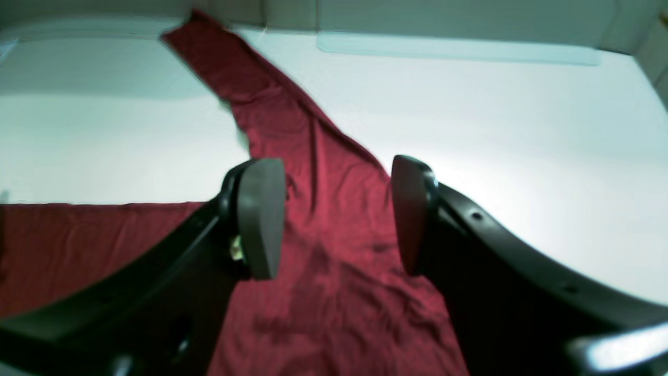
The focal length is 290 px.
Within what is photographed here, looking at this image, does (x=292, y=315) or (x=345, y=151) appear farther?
(x=345, y=151)

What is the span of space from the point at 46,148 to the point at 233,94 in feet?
0.870

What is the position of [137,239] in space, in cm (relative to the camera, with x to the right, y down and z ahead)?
(-23.0, 6.0, 33.3)

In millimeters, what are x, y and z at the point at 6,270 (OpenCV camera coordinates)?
(-360, 90, 306)

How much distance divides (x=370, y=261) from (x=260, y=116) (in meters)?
0.269

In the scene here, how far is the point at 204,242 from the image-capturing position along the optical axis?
0.072m

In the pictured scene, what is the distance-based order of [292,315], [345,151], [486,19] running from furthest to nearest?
[486,19] > [345,151] > [292,315]

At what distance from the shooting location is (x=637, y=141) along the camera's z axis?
48.8cm

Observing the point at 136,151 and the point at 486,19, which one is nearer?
the point at 136,151

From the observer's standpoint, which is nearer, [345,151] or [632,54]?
[345,151]

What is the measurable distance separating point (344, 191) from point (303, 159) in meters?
0.074

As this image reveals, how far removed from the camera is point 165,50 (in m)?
0.529

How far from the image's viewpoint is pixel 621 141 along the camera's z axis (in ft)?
1.586

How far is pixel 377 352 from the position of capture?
27.6cm

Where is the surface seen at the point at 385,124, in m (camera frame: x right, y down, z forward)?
(0.081, -0.101, 0.451)

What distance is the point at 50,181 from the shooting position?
36.4 cm

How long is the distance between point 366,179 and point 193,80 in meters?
0.349

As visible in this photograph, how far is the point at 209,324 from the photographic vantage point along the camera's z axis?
7.4 cm

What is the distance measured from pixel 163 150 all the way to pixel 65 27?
1.303 feet

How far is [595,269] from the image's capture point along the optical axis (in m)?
0.341

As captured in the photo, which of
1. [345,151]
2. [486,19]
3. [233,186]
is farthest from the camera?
[486,19]

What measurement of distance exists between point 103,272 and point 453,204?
0.378 m

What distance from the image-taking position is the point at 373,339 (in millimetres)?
283
